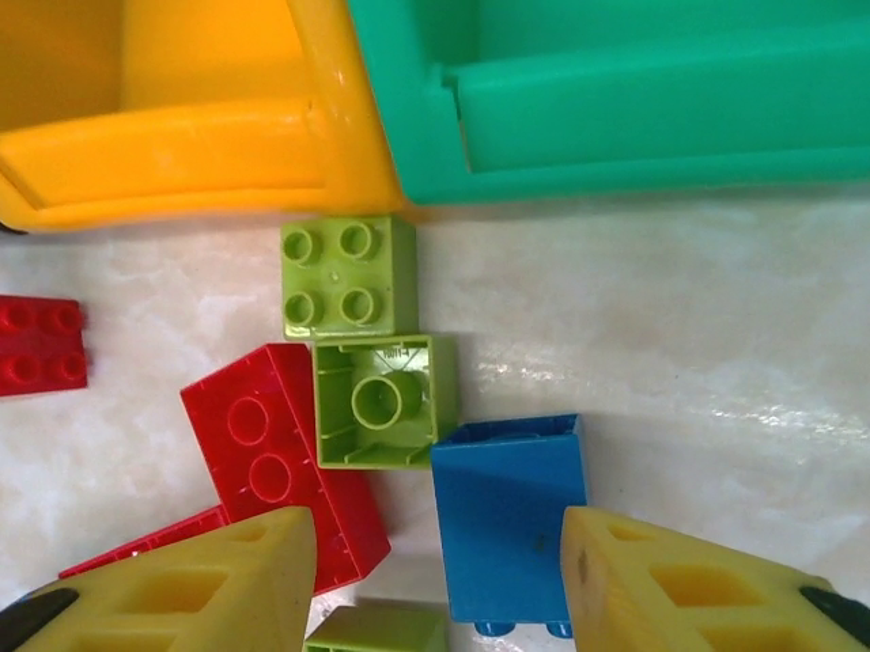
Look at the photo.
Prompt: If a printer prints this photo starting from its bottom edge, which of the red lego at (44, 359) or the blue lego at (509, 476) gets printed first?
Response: The blue lego

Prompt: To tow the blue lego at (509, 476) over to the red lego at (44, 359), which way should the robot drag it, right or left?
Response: Left

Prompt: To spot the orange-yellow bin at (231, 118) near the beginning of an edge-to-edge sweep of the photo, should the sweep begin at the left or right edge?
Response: Left

